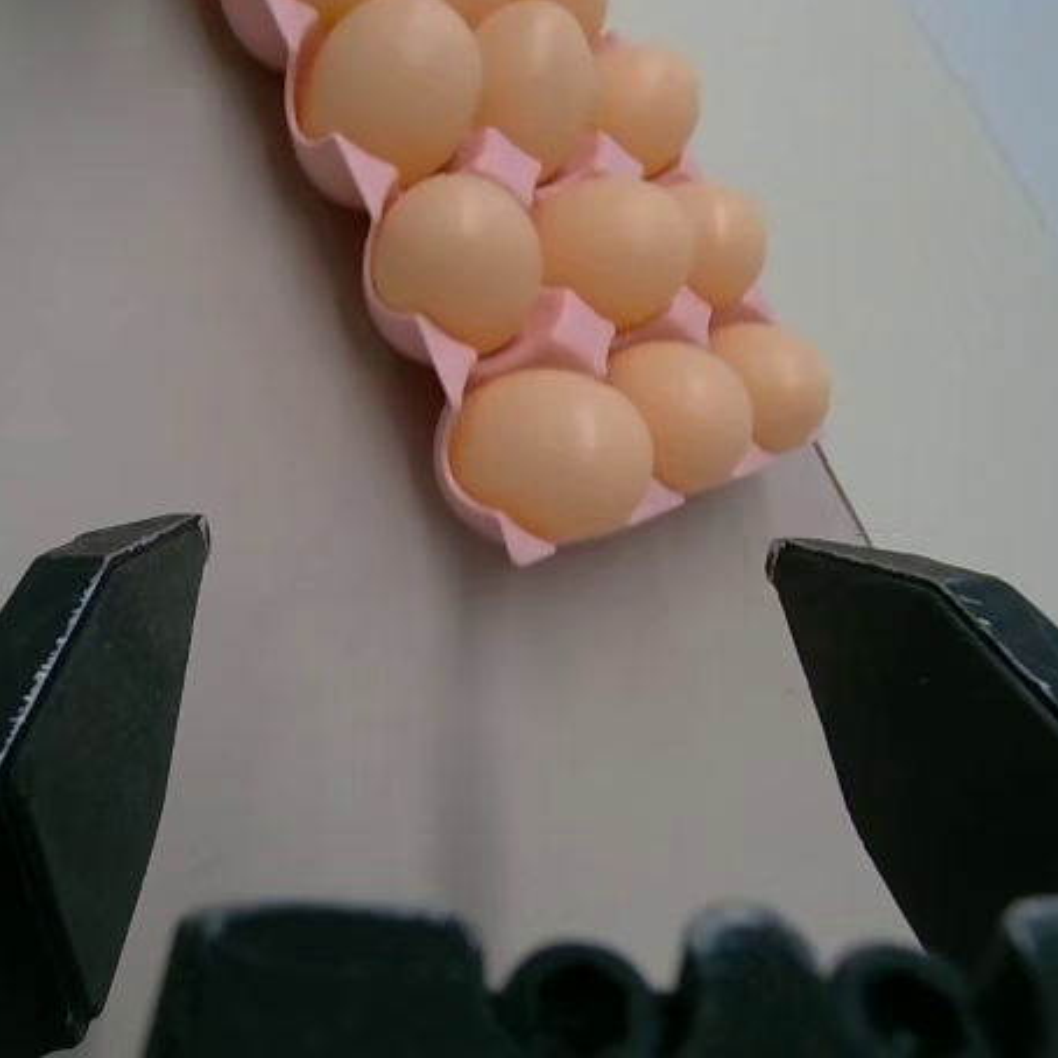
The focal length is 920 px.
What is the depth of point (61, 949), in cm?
6.3
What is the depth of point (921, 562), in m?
0.081
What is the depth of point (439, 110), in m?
0.212
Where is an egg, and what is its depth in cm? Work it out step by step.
Pixel: (551, 450)
Opposite edges: (466, 398), (639, 500)
Span in the image = √((639 − 466)² + (500 − 398)²) = 201 px
Actual span ≈ 4.3 cm
Depth = focal length × actual span / span in the image = 920 × 4.3 / 201 = 19.7 cm
